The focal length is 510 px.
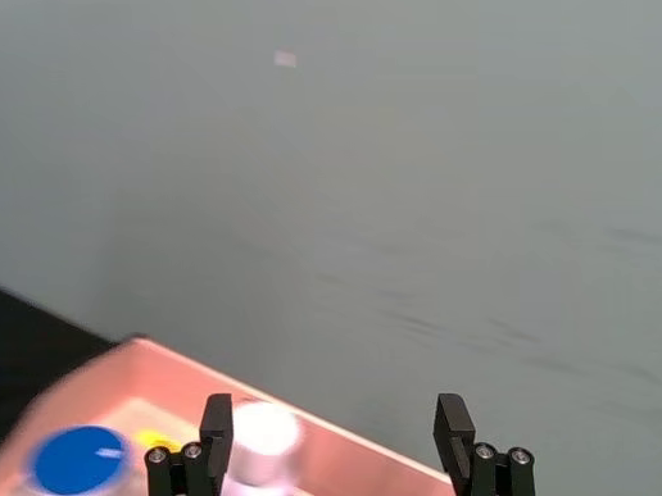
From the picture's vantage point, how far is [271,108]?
0.47 m

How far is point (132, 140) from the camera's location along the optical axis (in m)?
0.53

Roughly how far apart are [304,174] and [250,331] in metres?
0.18

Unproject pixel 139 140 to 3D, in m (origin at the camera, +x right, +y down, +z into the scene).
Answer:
(-0.204, -0.115, 0.529)

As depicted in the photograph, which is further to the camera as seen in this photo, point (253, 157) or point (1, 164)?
point (1, 164)

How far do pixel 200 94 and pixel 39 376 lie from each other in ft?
1.14

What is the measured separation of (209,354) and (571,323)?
14.56 inches

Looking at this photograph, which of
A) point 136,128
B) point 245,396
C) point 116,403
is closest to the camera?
point 245,396

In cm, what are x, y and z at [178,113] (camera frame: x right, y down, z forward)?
(-15.3, -13.6, 50.3)

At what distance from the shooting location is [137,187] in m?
0.55

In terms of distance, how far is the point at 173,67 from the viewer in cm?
49.2

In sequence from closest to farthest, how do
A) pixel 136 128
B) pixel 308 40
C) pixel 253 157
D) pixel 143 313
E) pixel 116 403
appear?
1. pixel 116 403
2. pixel 308 40
3. pixel 253 157
4. pixel 136 128
5. pixel 143 313

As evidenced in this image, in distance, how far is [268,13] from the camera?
0.44 m

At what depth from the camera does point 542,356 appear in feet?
1.41

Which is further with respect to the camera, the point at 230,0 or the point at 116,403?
the point at 230,0

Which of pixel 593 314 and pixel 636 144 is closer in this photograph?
pixel 636 144

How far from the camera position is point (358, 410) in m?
0.51

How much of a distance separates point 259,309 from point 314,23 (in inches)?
11.01

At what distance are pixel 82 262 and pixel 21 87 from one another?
21.6 cm

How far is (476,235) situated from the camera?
16.70 inches

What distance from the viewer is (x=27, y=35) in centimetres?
55.2

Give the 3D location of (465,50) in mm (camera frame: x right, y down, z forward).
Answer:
(103, -153, 394)

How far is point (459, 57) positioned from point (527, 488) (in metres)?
0.34
